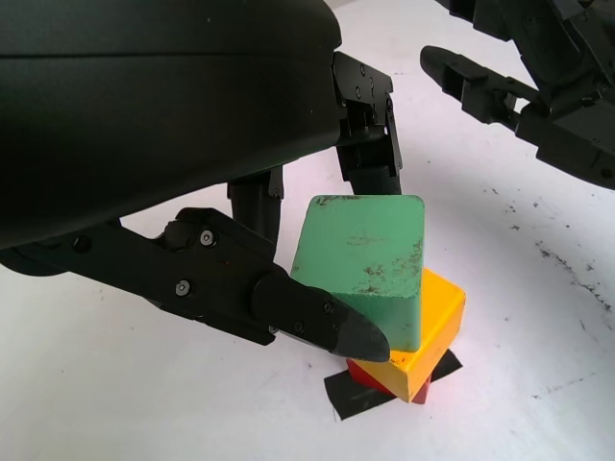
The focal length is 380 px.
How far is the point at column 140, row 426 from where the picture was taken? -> ~9.6 inches
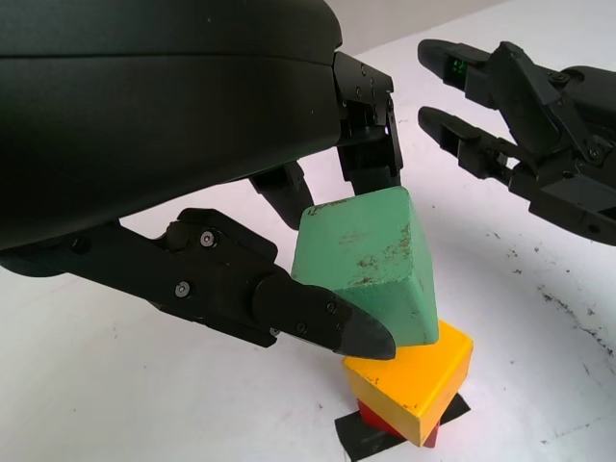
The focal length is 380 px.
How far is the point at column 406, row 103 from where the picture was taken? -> ~16.0 inches
